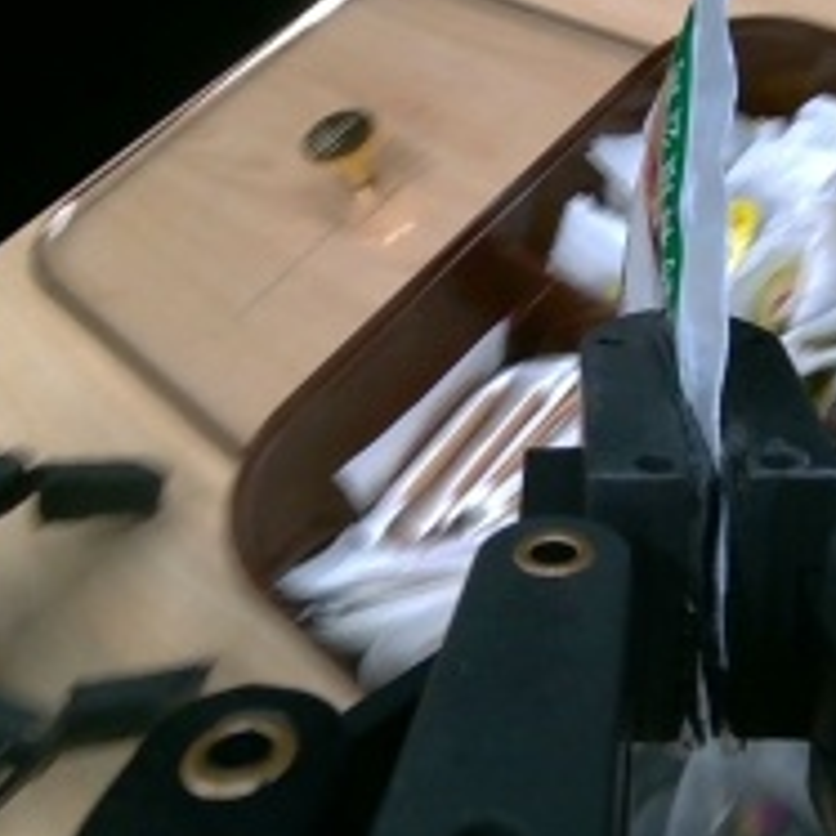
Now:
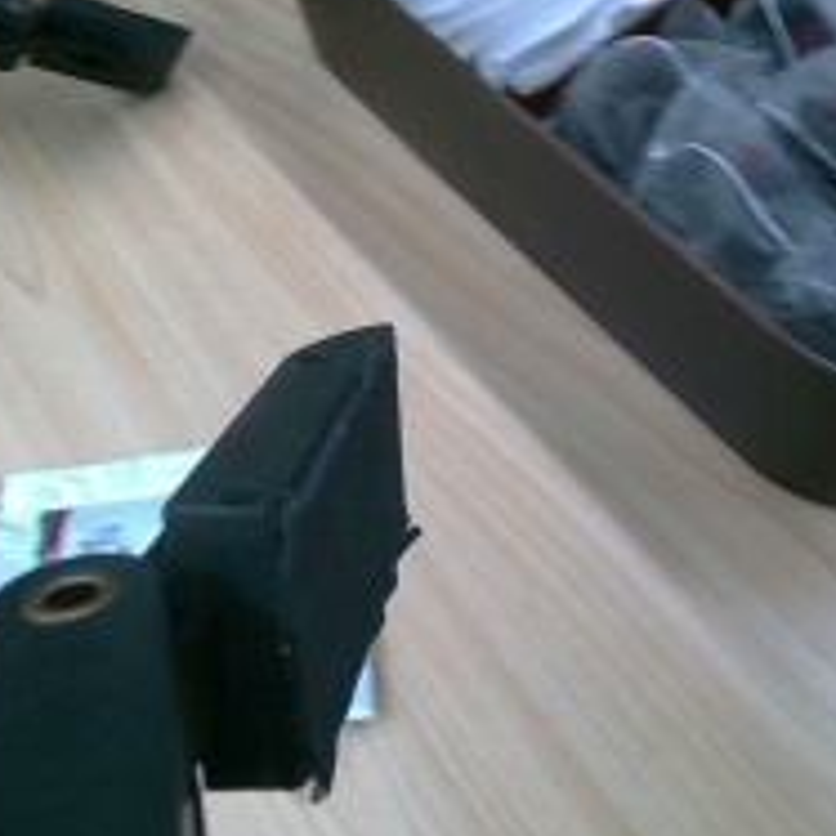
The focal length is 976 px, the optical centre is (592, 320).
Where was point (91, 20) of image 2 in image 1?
[110, 707]
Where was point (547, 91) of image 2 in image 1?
hidden
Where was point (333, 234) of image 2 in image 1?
out of view
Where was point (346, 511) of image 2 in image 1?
on the gripper
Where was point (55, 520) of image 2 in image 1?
out of view
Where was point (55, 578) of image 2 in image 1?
on the gripper
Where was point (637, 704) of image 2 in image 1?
out of view
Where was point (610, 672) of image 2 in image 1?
out of view
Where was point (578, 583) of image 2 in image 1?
out of view
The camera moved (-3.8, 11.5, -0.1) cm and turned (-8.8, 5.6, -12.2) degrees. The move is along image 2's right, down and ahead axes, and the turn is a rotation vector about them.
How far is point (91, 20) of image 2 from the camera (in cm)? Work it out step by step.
Same point in image 1: (110, 707)
Lens distortion: small
With the camera's turn undone = (110, 707) rotated by (8.8, -5.6, 12.2) degrees = (-50, 440)
Shift in y = 440 − 20 = 420 px
Pixels from centre = 440 − 320 = 120 px
Depth = (focal length × move down − pixels from centre × move ahead) ÷ shift = (976 × 11.5 − 120 × (-0.1)) ÷ 420 = (11224 − (-12)) ÷ 420 = 11236 ÷ 420 = 26.8 cm
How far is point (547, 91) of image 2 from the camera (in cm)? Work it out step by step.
Same point in image 1: hidden, so can't triangulate
Estimated depth ≈ 22.8 cm
